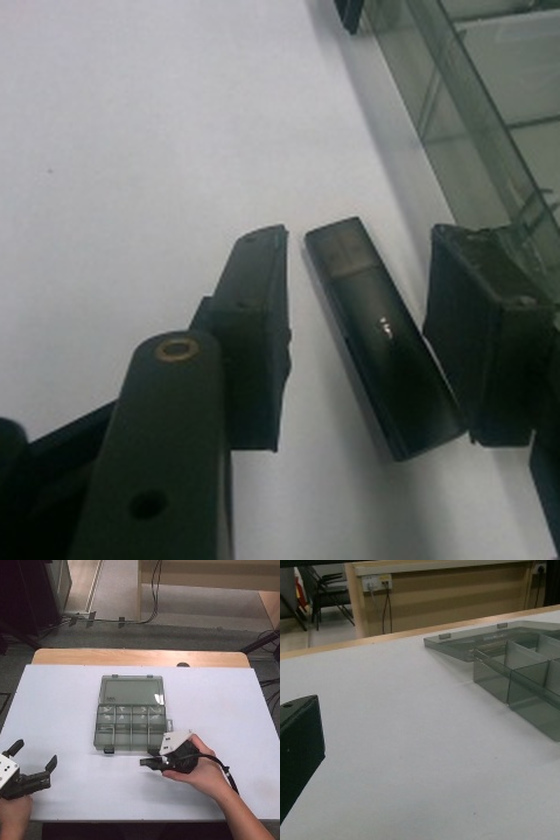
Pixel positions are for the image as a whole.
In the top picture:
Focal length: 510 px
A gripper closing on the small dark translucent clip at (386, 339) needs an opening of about 18 mm.
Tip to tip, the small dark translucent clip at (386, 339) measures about 60 mm.
